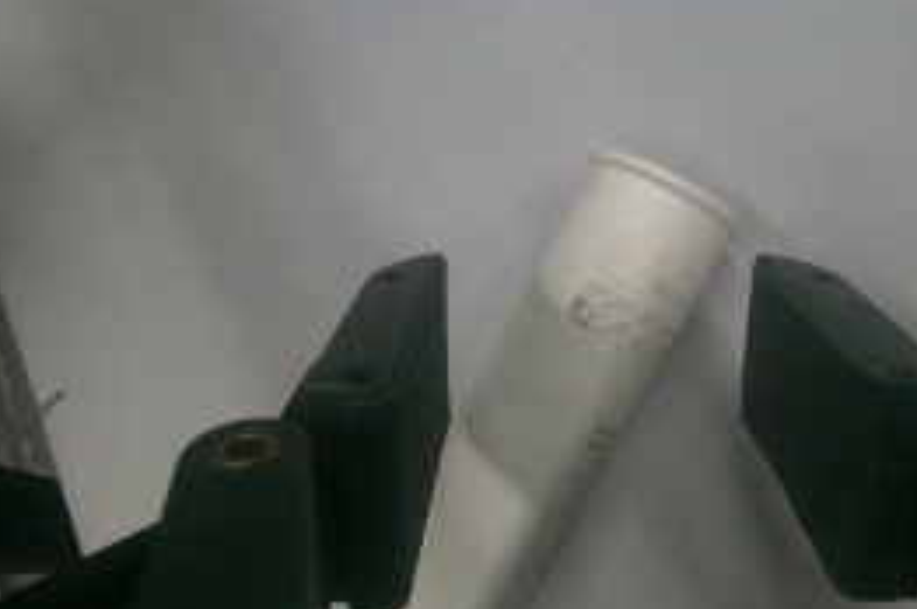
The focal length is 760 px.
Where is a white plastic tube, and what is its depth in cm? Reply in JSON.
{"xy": [645, 236], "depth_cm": 10.8}
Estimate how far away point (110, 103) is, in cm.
18.5
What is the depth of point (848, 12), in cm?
13.0
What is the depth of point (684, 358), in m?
0.125
